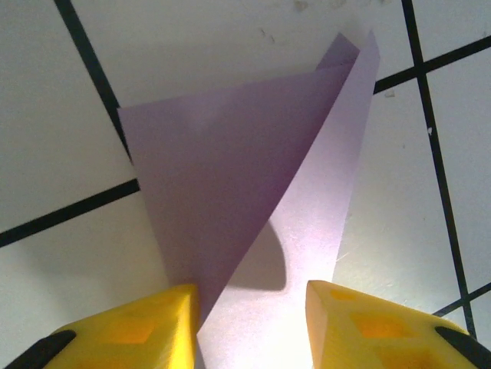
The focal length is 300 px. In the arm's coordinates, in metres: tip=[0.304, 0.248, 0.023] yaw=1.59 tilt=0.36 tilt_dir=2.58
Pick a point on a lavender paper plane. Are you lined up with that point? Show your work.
Lavender paper plane: pixel (219, 155)
Where the gripper would land: (245, 284)
Error right in the picture ≈ -0.007 m
Error up in the picture ≈ 0.043 m
Picture right, in the arm's axes = (cos(yaw), sin(yaw)) = (cos(1.59), sin(1.59)) = (-0.019, 1.000)
Picture up, in the arm's axes = (-sin(yaw), cos(yaw)) = (-1.000, -0.019)
Move = error right · picture right + error up · picture up = -0.007 · (-0.019, 1.000) + 0.043 · (-1.000, -0.019) = (-0.043, -0.008) m
Goal = tip + move = (0.304, 0.248) + (-0.043, -0.008) = (0.261, 0.240) m
Distance to move = √((-0.043)² + (-0.008)²) = 0.044 m
Lined up (within 0.02 m)? 0.044 ≥ 0.02, so no
